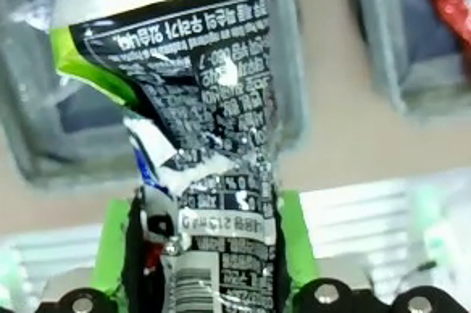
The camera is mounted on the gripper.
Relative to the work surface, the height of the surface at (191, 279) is 18.2 in.
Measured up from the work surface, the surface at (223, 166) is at 17.9 in.
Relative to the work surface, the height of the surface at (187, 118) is 17.8 in.
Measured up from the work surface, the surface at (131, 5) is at 17.8 in.
